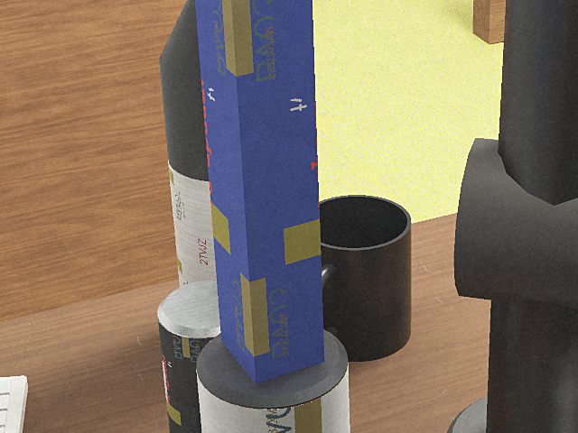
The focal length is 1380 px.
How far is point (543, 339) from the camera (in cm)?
81.6
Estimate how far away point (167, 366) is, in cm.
90.2
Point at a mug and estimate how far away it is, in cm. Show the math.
Pixel: (366, 274)
Opposite edges: (365, 195), (365, 361)
Size in the image = 361 − 195 = 166 px
Physical size ≈ 12.8 cm
Depth = focal length × physical size / size in the image = 1380 × 12.8 / 166 = 106.4 cm
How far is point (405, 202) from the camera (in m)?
2.97
